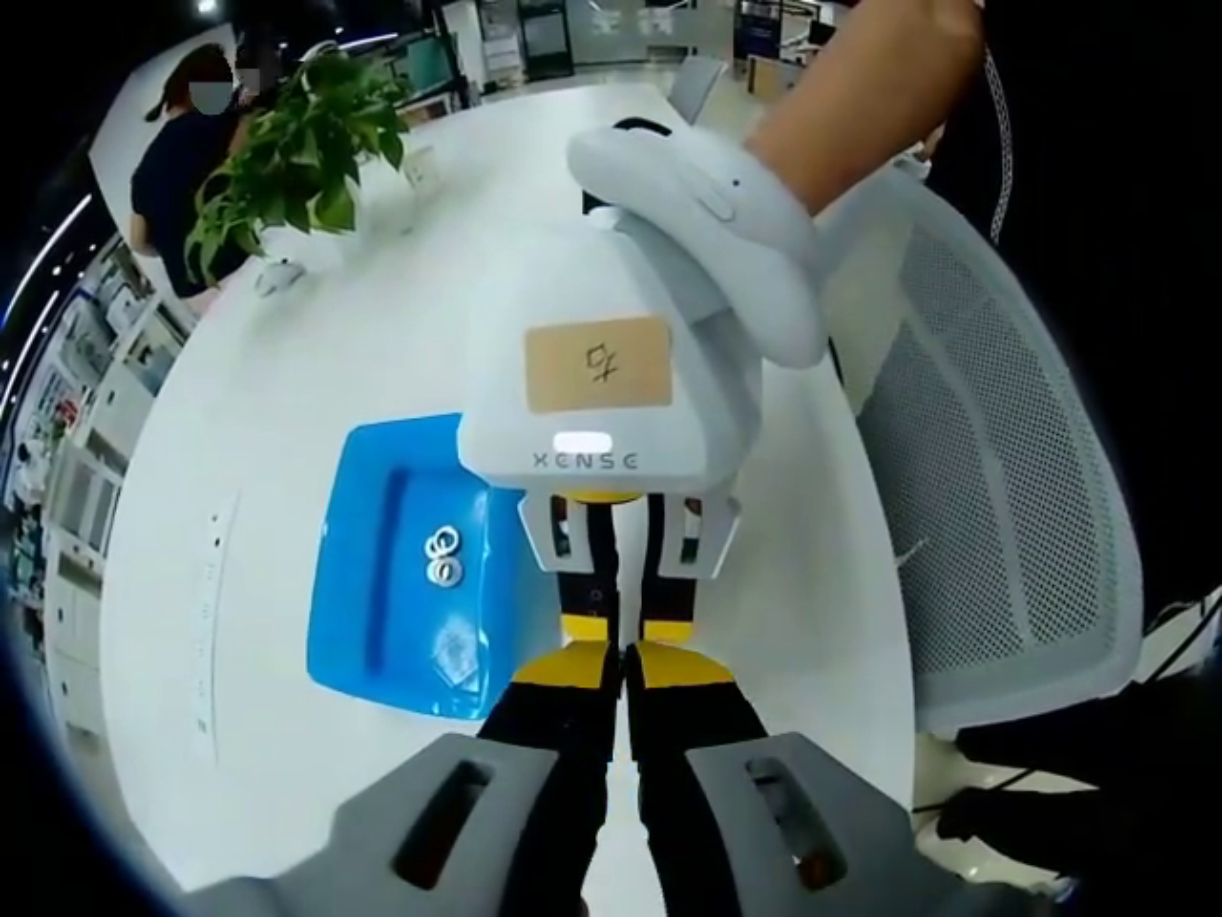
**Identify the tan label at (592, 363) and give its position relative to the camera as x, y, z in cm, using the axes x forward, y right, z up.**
[6.8, -0.5, 1.6]

